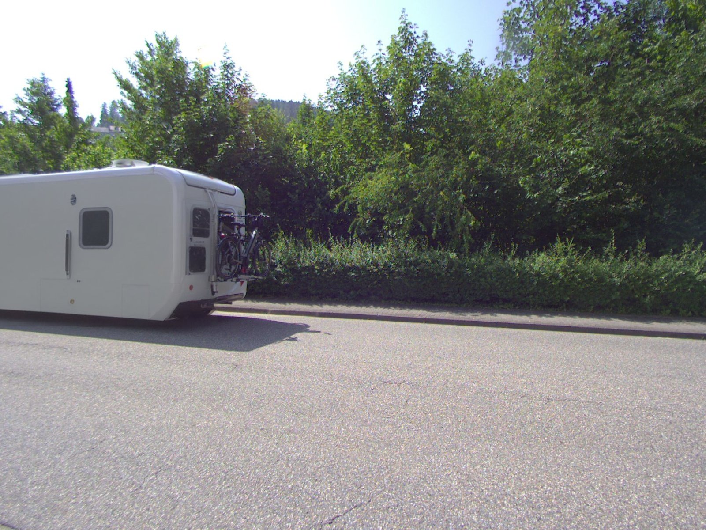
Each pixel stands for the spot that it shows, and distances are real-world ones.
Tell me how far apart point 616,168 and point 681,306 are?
3612mm

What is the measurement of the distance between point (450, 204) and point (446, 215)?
699 millimetres

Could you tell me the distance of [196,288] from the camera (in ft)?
23.1

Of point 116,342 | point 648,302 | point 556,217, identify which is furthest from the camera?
point 556,217

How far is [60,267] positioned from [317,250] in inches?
218

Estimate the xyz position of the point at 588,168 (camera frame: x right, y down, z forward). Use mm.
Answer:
(5793, -2275, 10895)

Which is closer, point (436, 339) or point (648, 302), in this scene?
point (436, 339)

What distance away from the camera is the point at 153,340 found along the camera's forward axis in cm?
648

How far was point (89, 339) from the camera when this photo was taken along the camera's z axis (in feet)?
21.2

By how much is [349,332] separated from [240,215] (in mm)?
2820

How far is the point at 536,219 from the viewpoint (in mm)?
12026

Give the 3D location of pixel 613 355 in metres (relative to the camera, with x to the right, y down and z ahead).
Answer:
(3.41, 1.14, 5.79)

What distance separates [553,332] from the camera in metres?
7.46

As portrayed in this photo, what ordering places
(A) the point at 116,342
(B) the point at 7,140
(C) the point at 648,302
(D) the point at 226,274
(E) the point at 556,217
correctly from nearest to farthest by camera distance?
1. (A) the point at 116,342
2. (D) the point at 226,274
3. (C) the point at 648,302
4. (E) the point at 556,217
5. (B) the point at 7,140

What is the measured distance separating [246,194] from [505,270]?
5.71m

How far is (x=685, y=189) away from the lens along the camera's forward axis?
10.6 meters

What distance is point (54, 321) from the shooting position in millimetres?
7907

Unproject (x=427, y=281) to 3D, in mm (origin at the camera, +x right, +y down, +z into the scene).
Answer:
(1727, 361, 10188)

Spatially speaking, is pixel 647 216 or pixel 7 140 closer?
pixel 647 216

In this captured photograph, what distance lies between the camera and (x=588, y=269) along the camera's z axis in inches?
359

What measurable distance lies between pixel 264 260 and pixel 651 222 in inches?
379

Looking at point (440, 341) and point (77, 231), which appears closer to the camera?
point (440, 341)

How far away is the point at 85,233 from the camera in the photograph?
7.69m
